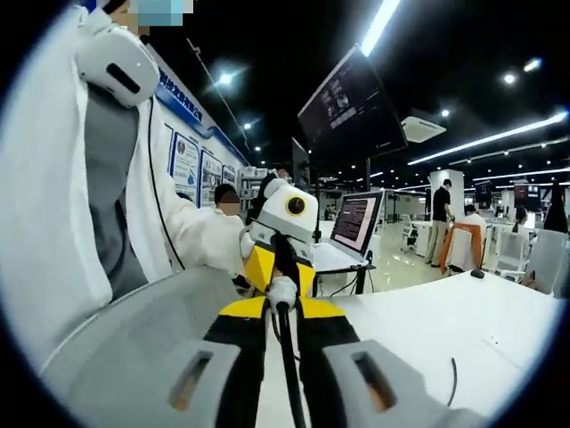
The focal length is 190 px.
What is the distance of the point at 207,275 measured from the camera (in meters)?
0.322

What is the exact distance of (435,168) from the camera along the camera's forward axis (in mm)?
4515

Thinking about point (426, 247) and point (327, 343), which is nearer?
point (327, 343)

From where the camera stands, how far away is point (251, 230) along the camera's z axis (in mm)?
220

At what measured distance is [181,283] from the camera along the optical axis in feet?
0.833

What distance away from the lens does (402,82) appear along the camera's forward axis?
1.668m

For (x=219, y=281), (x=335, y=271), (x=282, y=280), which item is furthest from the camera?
(x=335, y=271)

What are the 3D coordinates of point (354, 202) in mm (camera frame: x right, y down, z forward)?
(287, -49, 739)

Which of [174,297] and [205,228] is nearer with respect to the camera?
[174,297]

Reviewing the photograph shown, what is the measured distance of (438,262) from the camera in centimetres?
250.3

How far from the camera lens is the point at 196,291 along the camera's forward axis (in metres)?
0.277

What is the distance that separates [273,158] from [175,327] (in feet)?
16.211

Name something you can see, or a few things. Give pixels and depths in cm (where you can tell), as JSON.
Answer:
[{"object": "gland", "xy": [281, 290], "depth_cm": 11.8}, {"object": "dark cable", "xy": [288, 358]}]

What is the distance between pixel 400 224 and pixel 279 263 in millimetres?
5602

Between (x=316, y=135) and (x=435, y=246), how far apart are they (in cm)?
340.2

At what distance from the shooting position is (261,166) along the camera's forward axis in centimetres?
504.2

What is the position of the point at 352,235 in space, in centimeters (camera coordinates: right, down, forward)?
(25.7, 8.1, 68.8)

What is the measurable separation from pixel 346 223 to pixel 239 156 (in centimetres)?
416.9
